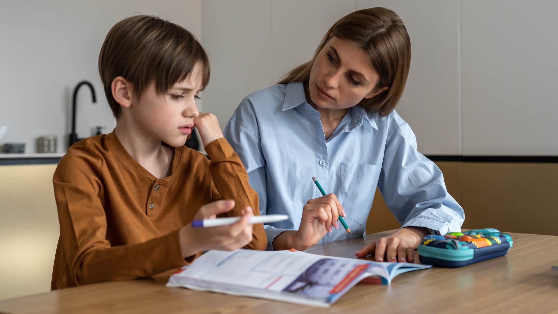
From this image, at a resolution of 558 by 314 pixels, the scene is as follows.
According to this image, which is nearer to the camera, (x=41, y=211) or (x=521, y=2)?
(x=521, y=2)

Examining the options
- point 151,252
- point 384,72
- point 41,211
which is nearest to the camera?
point 151,252

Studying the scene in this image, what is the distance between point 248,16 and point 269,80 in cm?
46

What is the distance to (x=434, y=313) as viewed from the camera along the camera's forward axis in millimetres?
680

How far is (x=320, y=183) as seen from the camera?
149 centimetres

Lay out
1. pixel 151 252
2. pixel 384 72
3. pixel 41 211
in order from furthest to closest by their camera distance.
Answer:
pixel 41 211 → pixel 384 72 → pixel 151 252

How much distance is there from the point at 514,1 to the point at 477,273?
1.63m

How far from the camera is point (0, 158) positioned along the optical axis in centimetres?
252

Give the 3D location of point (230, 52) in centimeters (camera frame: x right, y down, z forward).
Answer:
(-32, -67, 346)

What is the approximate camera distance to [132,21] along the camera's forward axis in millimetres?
1133

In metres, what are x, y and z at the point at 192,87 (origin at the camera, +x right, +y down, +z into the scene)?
(-0.18, -0.14, 1.12)

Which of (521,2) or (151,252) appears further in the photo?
(521,2)

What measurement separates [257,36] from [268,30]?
10 cm

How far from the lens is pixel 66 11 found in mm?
3066

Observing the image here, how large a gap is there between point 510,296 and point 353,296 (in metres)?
0.23

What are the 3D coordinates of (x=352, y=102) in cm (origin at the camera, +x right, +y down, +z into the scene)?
(20, -15, 142)

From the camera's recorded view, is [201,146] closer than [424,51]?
No

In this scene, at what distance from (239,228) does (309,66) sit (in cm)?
92

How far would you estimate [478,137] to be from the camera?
2311 millimetres

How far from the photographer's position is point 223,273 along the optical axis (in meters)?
0.82

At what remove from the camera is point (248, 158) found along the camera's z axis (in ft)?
4.71

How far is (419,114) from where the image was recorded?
2.51 m

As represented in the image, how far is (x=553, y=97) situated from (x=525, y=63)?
0.18m
